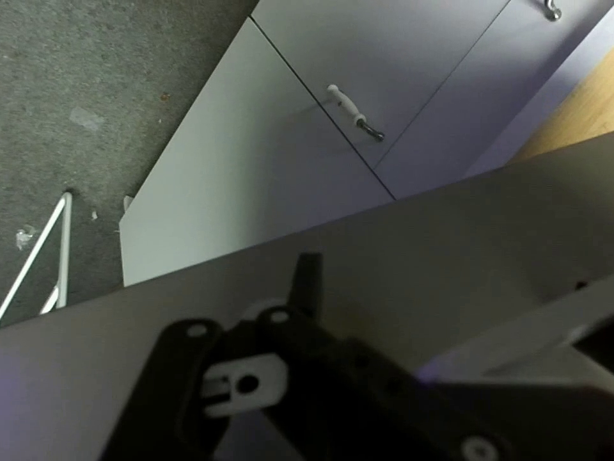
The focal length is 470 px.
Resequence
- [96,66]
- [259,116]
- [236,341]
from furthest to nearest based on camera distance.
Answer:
[96,66], [259,116], [236,341]

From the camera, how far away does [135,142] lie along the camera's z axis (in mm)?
1313

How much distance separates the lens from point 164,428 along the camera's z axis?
0.270 ft

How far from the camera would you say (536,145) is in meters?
0.405

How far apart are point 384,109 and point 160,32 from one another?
817 millimetres

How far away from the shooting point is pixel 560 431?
0.079 m

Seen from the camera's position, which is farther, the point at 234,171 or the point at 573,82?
the point at 234,171

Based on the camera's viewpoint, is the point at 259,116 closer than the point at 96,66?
Yes

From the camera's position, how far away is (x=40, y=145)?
1.253 m

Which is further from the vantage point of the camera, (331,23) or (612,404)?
(331,23)

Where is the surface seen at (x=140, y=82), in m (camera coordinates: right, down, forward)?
(-0.416, -0.373, 1.228)

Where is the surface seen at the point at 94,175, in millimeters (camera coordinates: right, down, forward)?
(-572, -149, 1337)

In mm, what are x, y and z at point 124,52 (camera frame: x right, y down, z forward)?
(-436, -429, 1177)

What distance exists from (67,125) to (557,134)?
1.188m

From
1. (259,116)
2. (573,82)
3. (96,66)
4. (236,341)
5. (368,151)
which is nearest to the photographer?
(236,341)

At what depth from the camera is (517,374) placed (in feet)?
0.431

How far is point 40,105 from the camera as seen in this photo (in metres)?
1.198

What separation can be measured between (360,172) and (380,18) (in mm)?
218

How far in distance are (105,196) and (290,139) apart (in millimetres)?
847

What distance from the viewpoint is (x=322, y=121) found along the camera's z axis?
2.187 feet

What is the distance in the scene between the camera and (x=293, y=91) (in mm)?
750

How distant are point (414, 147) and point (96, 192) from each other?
109.7 centimetres

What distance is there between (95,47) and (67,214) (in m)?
0.413
